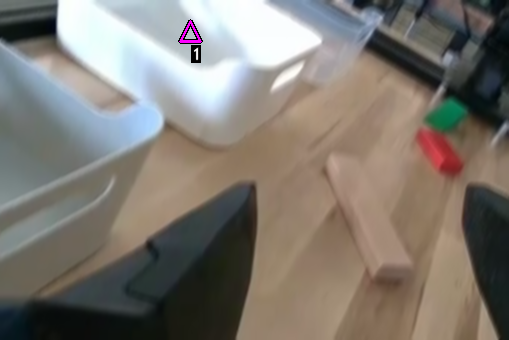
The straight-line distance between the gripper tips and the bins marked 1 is 0.417 meters.
